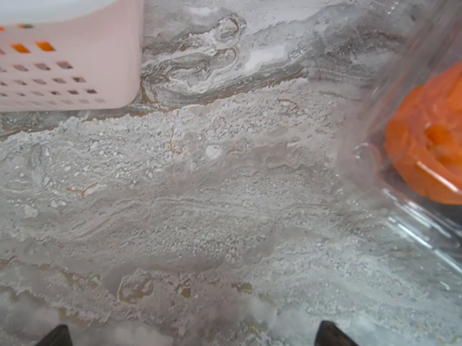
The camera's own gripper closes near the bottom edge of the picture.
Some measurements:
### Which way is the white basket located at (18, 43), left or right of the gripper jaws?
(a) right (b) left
(b) left

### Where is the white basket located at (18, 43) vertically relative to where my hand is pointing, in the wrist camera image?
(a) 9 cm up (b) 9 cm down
(a) 9 cm up

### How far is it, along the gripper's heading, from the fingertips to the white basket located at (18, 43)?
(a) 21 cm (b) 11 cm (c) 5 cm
(c) 5 cm

